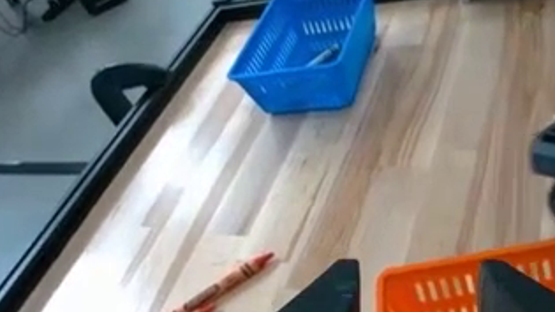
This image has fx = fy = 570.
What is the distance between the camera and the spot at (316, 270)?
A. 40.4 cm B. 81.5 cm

A

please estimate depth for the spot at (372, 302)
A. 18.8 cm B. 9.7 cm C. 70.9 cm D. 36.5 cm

D

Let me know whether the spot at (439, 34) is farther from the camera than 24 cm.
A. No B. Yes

B

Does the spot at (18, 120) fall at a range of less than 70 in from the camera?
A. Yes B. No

B

